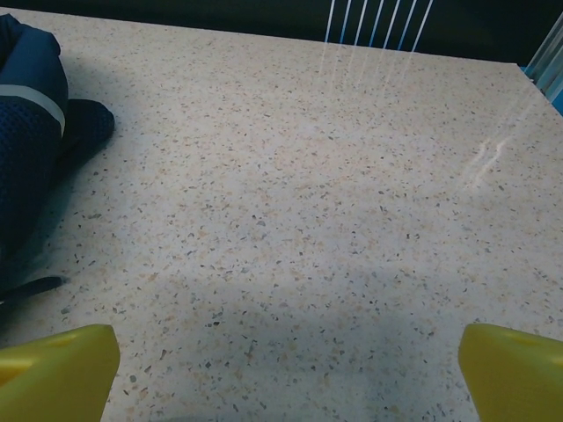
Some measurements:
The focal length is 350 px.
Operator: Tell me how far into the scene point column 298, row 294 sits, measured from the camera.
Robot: Roughly 187 millimeters.
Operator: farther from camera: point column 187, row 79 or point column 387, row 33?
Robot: Point column 387, row 33.
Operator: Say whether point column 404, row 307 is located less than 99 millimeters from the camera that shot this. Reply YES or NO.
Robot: NO.
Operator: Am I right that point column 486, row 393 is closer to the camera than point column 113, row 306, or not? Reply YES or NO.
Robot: YES.
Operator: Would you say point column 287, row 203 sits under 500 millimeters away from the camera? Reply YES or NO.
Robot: YES.
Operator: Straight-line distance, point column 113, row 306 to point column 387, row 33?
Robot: Roughly 417 millimeters.
